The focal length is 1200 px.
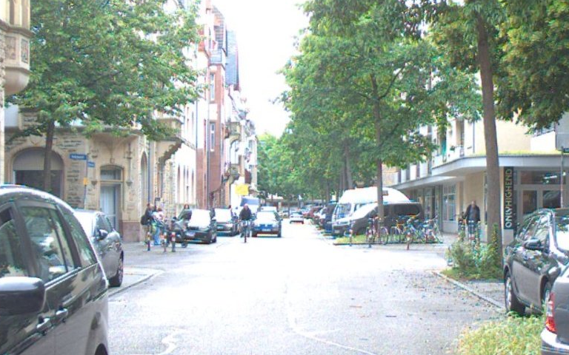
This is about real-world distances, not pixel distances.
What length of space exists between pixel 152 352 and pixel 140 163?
39321 mm

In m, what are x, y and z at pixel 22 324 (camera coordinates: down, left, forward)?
(0.64, 1.20, 5.54)

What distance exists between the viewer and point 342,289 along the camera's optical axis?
70.5 feet

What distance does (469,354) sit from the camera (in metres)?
10.5

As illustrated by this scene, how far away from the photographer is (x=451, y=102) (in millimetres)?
50415

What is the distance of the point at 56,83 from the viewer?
128ft

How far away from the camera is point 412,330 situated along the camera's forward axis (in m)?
14.5

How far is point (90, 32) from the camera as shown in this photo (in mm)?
39288

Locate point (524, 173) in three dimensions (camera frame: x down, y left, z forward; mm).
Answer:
(-178, -10818, 53511)

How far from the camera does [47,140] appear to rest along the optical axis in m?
41.2

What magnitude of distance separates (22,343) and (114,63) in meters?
41.2

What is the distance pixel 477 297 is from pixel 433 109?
103 ft

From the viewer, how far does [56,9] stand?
127 ft

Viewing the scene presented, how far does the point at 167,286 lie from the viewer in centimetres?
2340

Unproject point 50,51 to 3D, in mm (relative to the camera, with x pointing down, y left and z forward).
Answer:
(-3910, 7572, 39285)
